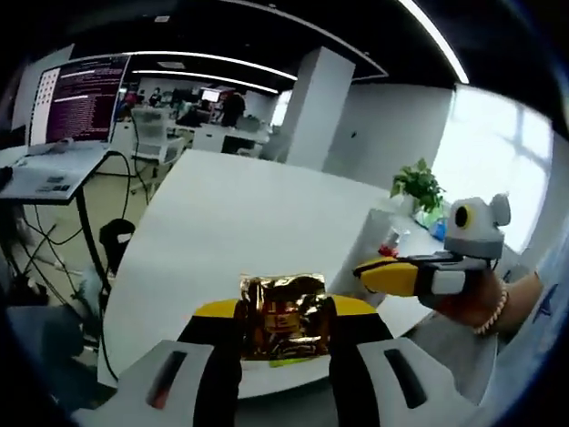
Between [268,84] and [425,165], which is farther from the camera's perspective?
[268,84]

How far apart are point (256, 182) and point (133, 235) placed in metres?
0.548

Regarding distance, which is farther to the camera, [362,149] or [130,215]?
[362,149]

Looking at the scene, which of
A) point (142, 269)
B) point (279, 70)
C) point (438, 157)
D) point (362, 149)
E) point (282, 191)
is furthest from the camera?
point (279, 70)

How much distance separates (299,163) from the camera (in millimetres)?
3174

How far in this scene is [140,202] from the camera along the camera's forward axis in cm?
162.3

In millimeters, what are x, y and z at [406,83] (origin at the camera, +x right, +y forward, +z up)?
(2180, 2335, 2325)

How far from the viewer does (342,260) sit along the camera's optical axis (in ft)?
1.434

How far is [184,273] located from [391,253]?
0.330 m

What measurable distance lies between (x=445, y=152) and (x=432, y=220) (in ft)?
5.593

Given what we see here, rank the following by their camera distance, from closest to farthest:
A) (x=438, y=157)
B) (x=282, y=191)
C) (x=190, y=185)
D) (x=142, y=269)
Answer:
(x=142, y=269)
(x=190, y=185)
(x=282, y=191)
(x=438, y=157)

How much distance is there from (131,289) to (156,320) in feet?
0.222

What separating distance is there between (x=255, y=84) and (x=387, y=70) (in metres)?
3.583

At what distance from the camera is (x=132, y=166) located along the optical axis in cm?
183.5

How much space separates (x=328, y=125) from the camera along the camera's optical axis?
300.1 centimetres

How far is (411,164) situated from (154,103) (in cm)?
635.1

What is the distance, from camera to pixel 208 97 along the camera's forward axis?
4.215 metres

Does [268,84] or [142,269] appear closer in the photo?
[142,269]

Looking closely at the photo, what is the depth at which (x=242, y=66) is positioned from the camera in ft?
13.433

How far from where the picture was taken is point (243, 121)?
3.453m

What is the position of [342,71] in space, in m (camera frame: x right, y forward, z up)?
(1.011, 2.582, 2.477)

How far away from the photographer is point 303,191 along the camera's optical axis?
0.842 meters

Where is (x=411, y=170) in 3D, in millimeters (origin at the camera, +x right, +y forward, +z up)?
(899, 1134, 302)
